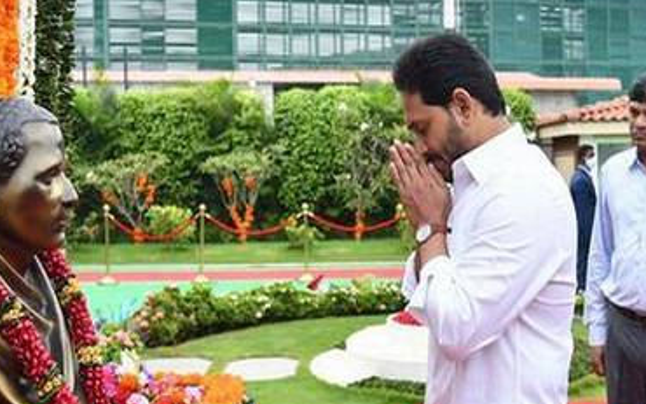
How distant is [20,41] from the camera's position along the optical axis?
13.4 feet

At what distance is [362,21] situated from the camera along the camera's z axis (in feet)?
113

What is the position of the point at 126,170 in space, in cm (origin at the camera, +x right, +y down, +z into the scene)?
(-401, -64, 1891)

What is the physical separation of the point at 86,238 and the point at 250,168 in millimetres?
3644

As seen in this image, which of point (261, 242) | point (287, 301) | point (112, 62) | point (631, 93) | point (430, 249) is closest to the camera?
point (430, 249)

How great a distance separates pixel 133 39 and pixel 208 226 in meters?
16.0

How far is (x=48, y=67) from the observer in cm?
490

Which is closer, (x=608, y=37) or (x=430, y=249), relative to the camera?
(x=430, y=249)

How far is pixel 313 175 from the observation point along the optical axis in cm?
2030

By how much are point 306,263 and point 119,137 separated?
295 inches

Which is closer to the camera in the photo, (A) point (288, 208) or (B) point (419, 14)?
(A) point (288, 208)

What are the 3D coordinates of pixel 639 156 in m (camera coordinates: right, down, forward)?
(1.26, -0.18, 3.54)

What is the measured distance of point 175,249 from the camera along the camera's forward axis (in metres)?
18.1

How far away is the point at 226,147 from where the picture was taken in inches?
818

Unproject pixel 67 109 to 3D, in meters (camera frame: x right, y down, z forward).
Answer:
(-1.45, -0.53, 5.27)

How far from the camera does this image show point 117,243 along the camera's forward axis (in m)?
19.2

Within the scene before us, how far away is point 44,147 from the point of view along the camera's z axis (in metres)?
2.11

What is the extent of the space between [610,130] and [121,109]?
36.4 ft

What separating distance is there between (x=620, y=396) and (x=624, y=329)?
0.85 feet

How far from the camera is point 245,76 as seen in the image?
2851cm

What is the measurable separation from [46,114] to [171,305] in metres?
7.46

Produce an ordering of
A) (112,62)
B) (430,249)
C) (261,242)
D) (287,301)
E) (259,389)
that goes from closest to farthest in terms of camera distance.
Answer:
(430,249) → (259,389) → (287,301) → (261,242) → (112,62)

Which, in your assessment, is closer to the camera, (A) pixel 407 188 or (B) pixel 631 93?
(A) pixel 407 188
